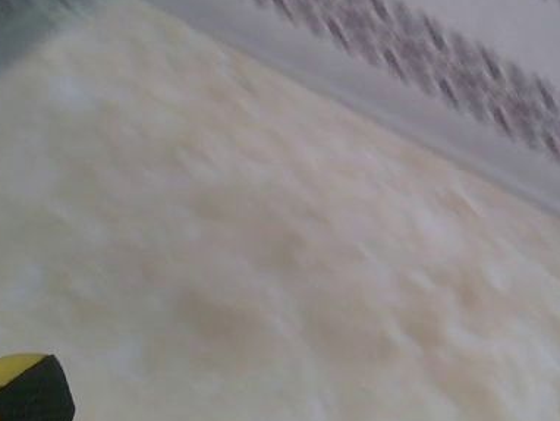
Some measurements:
Measured in 3D, the distance from point (15, 206) to point (122, 345) is 11 cm.
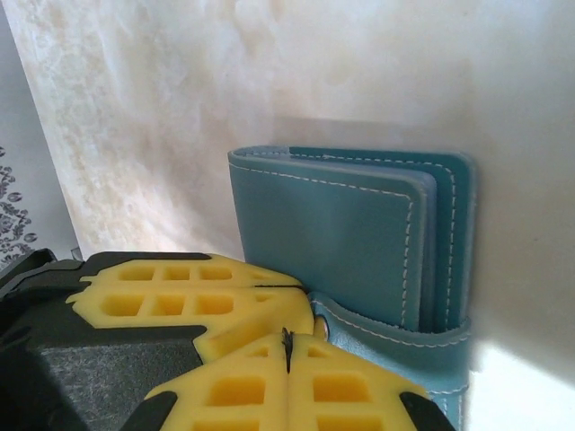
Measured in 3D, the distance from point (340, 101) to point (240, 386) is 8 cm.
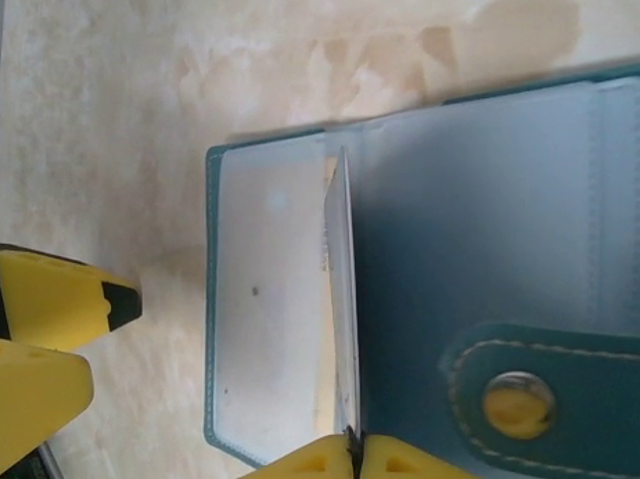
Measured in 3D, the distance from point (15, 427) to point (148, 276) is 11 cm.
